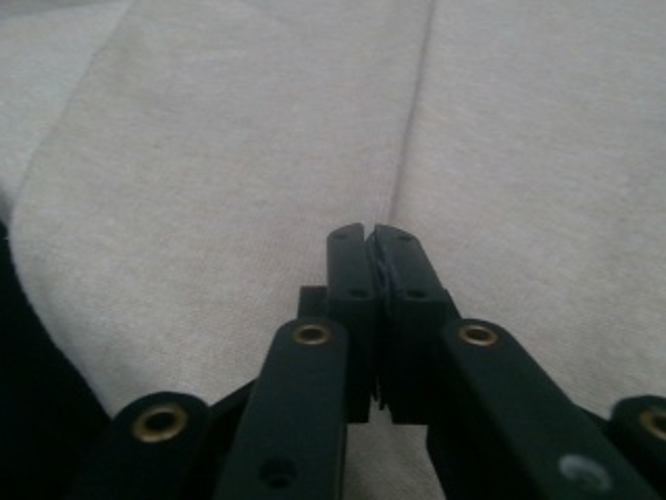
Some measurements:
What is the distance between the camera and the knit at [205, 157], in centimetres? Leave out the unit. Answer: 16
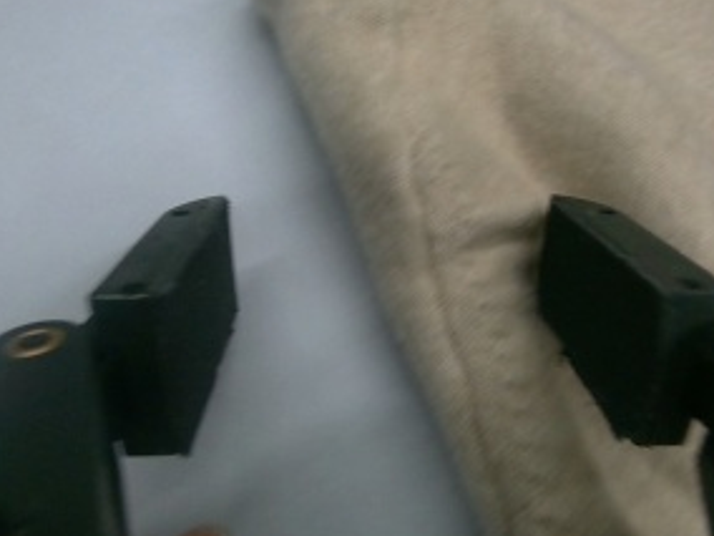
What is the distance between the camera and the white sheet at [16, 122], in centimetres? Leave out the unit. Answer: 12
